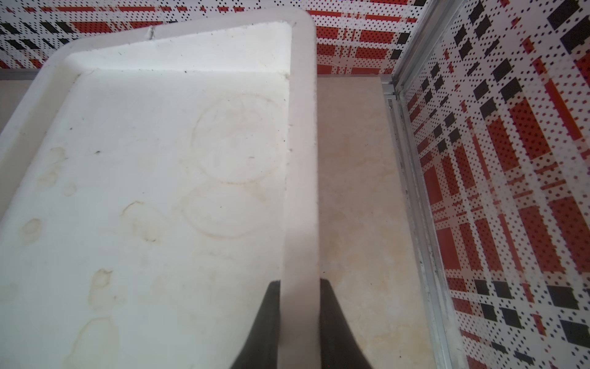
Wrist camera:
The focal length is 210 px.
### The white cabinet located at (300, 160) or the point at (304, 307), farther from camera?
The white cabinet located at (300, 160)

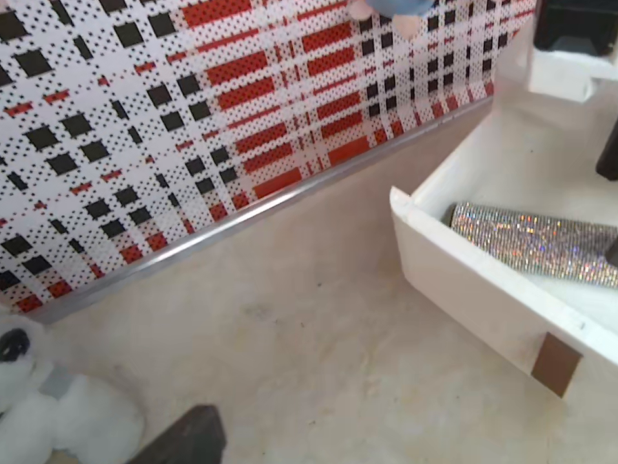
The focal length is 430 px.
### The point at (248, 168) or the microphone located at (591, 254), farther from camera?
The point at (248, 168)

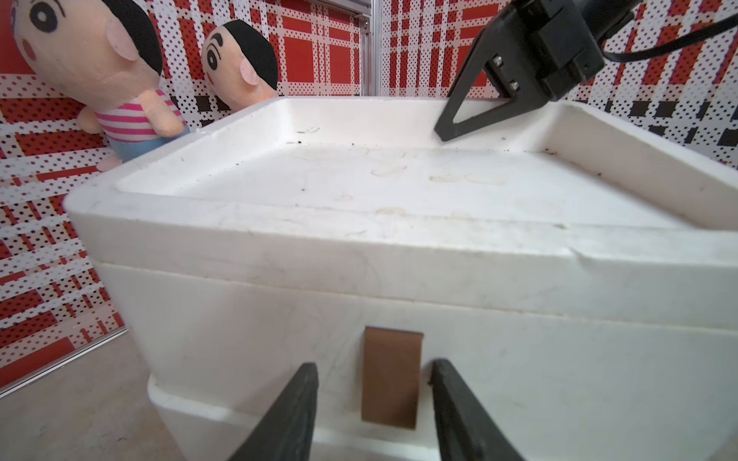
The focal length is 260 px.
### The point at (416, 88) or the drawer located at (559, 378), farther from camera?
The point at (416, 88)

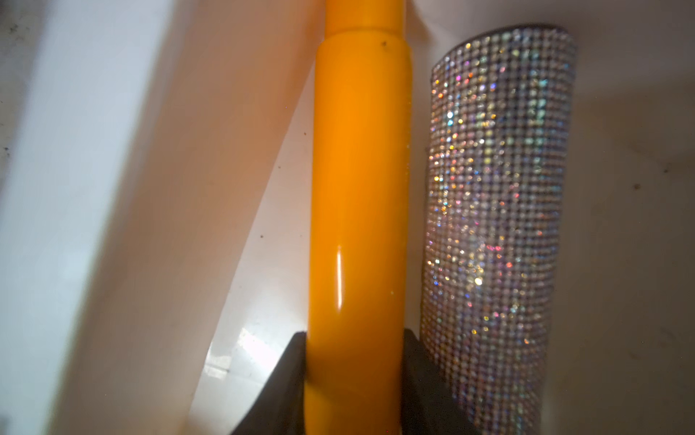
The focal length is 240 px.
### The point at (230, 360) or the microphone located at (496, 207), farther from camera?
The point at (230, 360)

